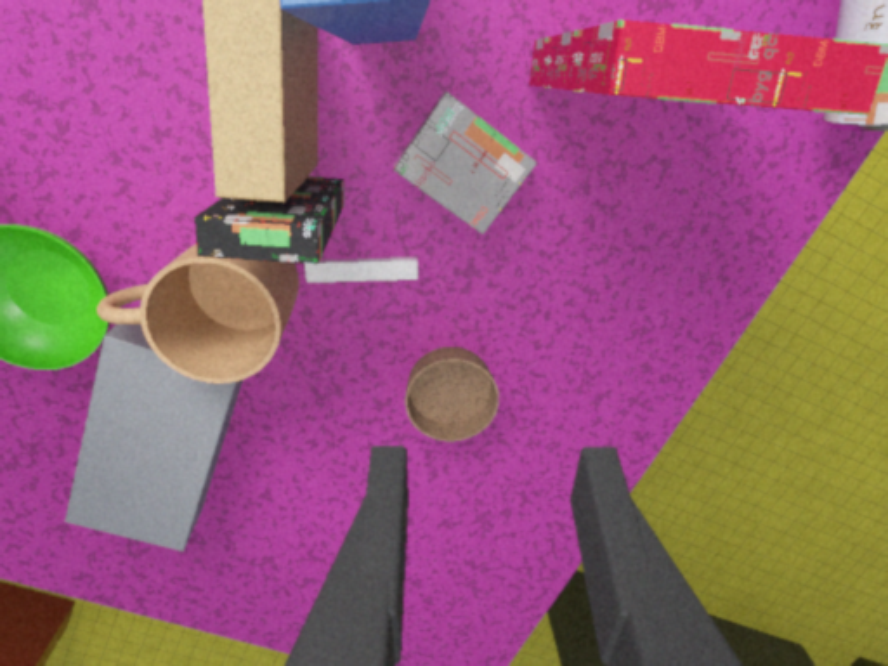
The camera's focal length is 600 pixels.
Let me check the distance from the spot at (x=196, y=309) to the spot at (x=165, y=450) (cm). 10.5 centimeters.
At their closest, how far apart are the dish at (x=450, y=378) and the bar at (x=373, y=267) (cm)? 6.1 centimeters.
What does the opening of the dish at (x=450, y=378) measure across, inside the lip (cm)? 6.8 centimeters.
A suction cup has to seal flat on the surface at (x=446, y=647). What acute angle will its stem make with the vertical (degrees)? 0°.
